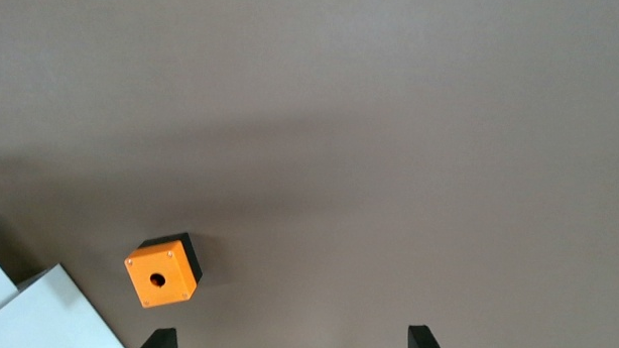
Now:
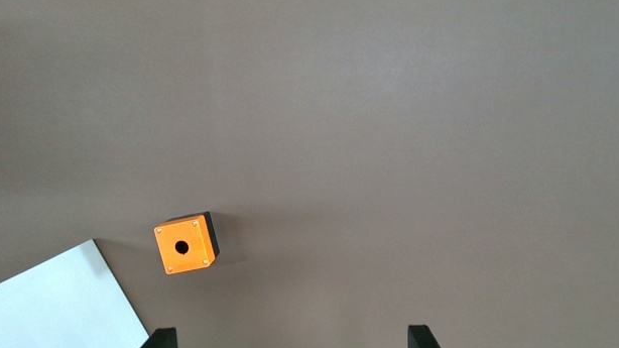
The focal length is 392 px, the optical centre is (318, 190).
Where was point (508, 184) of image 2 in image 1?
[526, 199]
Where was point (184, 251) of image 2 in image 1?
[161, 284]
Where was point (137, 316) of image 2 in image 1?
[120, 341]
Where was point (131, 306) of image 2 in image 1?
[111, 330]
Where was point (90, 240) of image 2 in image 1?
[57, 265]
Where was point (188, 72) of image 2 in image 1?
[149, 74]
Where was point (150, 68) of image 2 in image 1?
[104, 70]
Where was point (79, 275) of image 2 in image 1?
[44, 314]
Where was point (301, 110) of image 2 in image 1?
[288, 118]
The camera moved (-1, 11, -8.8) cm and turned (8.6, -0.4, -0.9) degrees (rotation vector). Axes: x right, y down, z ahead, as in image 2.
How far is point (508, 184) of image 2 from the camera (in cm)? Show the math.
Same point in image 1: (526, 199)
Lens distortion: small
Corrected for the turn = (526, 199) rotated by (-8.6, 0.4, 0.9) degrees = (532, 262)
Disparity in y = 262 - 184 = 78 px
Pixels from centre = 262 - 190 = 72 px
Depth = (focal length * move down - pixels from centre * move ahead) / disparity = (392 * 11 - 72 * (-8.8)) / 78 = (4312 - (-633.6)) / 78 = 4945.6 / 78 = 63.4 cm
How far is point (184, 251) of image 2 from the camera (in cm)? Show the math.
Same point in image 1: (161, 284)
Lens distortion: small
Corrected for the turn = (161, 284) rotated by (-8.6, 0.4, 0.9) degrees = (155, 346)
Disparity in y = 346 - 251 = 95 px
Pixels from centre = 346 - 190 = 156 px
Depth = (focal length * move down - pixels from centre * move ahead) / disparity = (392 * 11 - 156 * (-8.8)) / 95 = (4312 - (-1372.8)) / 95 = 5684.8 / 95 = 59.8 cm
